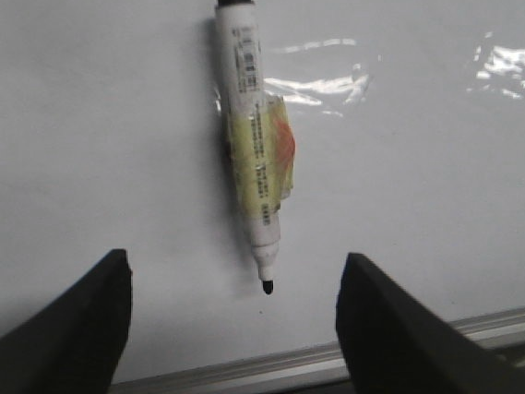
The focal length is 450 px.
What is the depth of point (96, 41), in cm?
19.0
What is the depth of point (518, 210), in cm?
22.9
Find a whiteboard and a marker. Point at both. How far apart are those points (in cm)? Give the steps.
Whiteboard: at (81, 149), depth ≈ 20.0 cm
Marker: at (251, 131), depth ≈ 18.0 cm
Offset in the image plane ≈ 7.4 cm
Depth offset = 20.0 - 18.0 = 2.0 cm
Straight-line distance = sqrt(offset in the image plane^2 + depth offset^2) = sqrt(7.4^2 + 2.0^2) = 7.7 cm
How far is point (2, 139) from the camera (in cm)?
19.5
